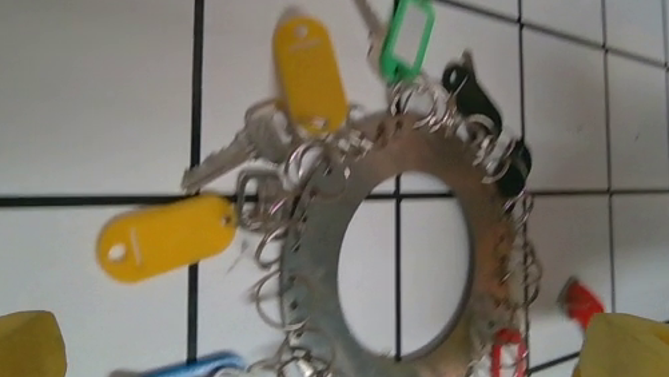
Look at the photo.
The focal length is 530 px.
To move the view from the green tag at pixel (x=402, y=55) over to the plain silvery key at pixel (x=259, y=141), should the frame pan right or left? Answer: left
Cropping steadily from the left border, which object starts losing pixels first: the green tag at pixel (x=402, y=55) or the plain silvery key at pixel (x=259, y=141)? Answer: the plain silvery key
